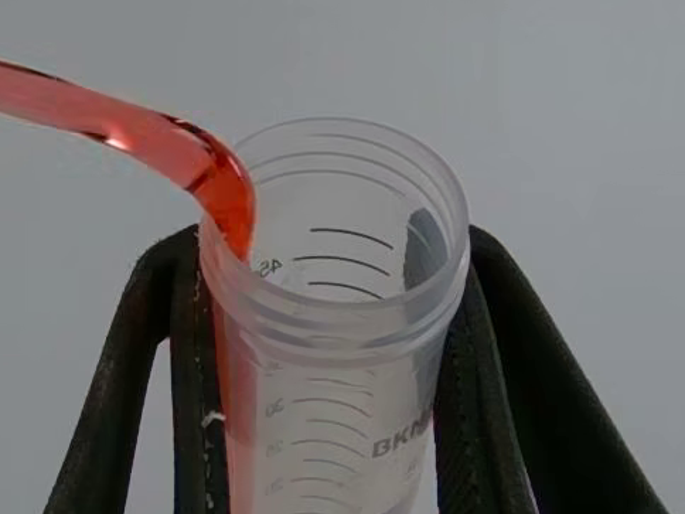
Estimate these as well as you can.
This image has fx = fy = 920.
Quick check: how far is the spot at pixel [668, 197] from the test tube near [329, 394]?
Around 28.4 centimeters
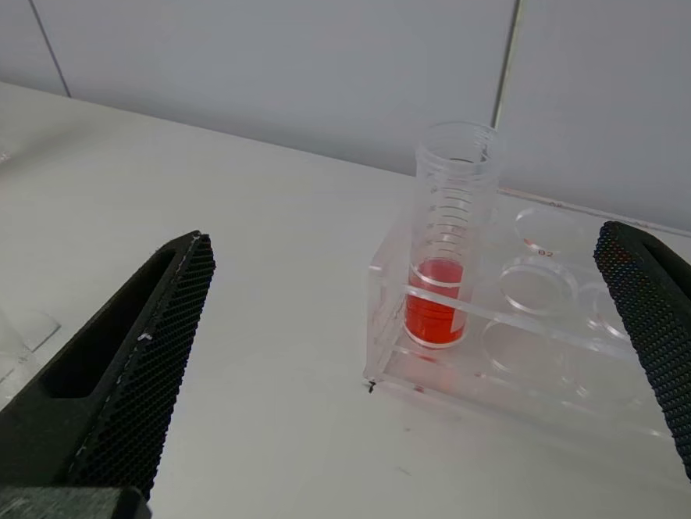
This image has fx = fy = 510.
Quick check: how far is the spot at pixel [99, 27] from the spot at pixel [542, 495]?
Around 45.9 centimeters
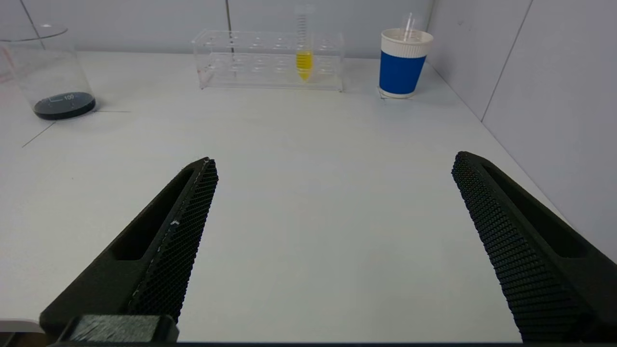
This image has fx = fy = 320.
Quick check: how far is the yellow tube near [303, 63] from the spot at pixel [48, 234]?
Around 39.3 centimeters
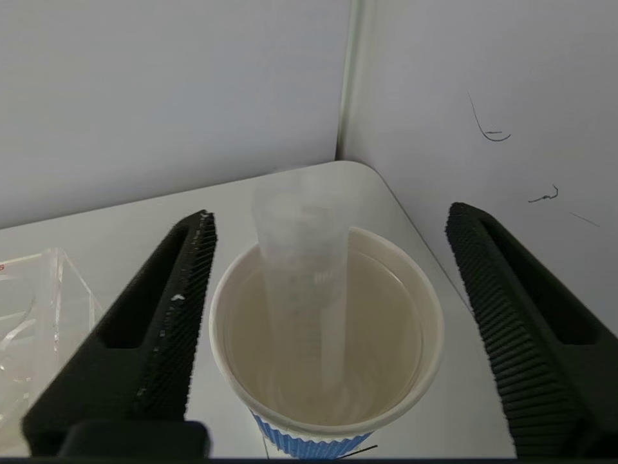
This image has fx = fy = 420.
Quick check: how far is the spot at pixel [222, 316] from the spot at pixel [163, 93]?
Around 18.1 centimeters
